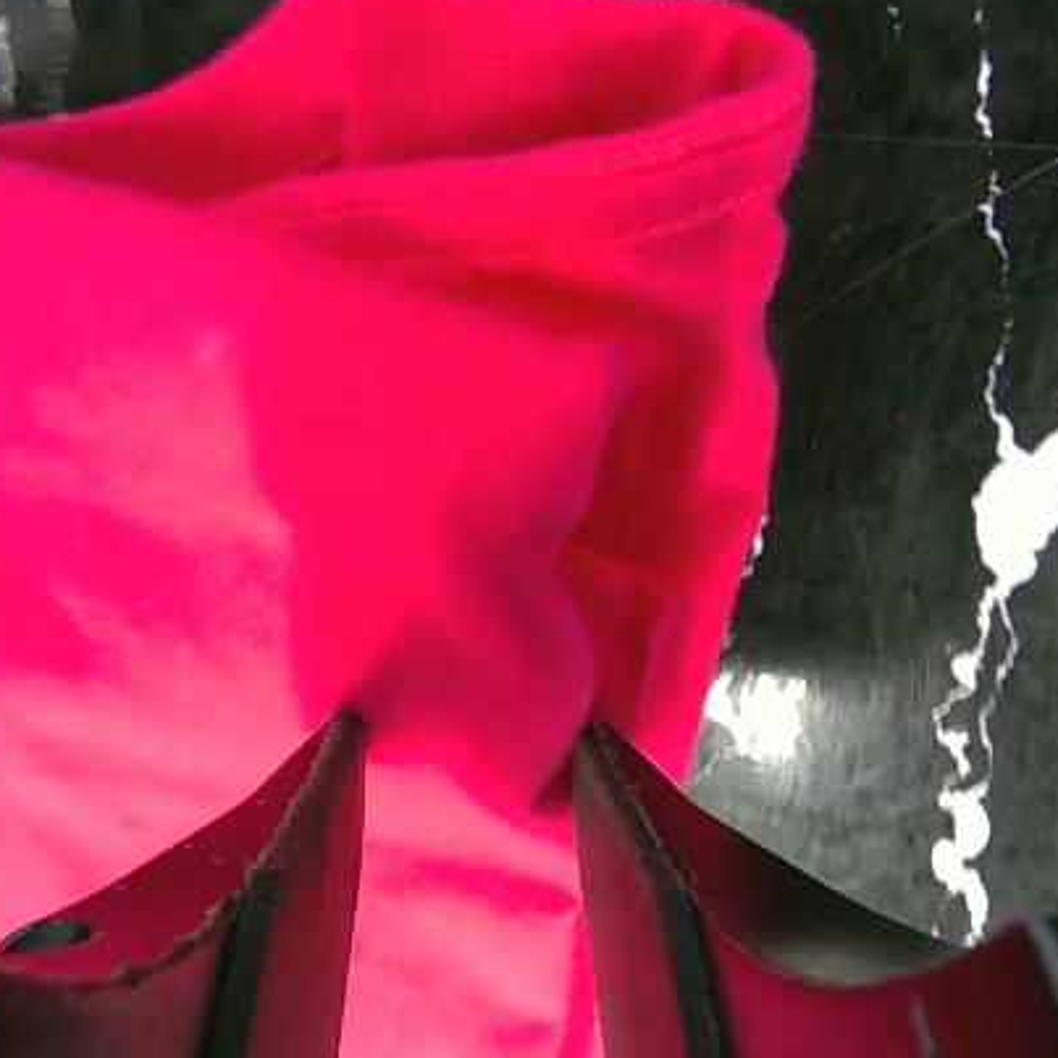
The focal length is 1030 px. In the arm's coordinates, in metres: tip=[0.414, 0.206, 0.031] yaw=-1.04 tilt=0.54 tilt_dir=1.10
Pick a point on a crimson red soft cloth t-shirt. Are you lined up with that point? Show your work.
Crimson red soft cloth t-shirt: at (329, 371)
Where the gripper would land: (465, 740)
Offset right in the picture ~ -0.017 m
Offset up in the picture ~ 0.053 m
Picture right, in the arm's axes = (cos(yaw), sin(yaw)) = (cos(-1.04), sin(-1.04)) = (0.506, -0.862)
Picture up, in the arm's axes = (-sin(yaw), cos(yaw)) = (0.862, 0.506)
Move = offset right * picture right + offset up * picture up = -0.017 * (0.506, -0.862) + 0.053 * (0.862, 0.506) = (0.037, 0.041) m
Goal = tip + move = (0.414, 0.206) + (0.037, 0.041) = (0.451, 0.247) m
Length of the move = sqrt(0.037**2 + 0.041**2) = 0.055 m
Lined up (within 0.02 m)? 0.055 >= 0.02, so no
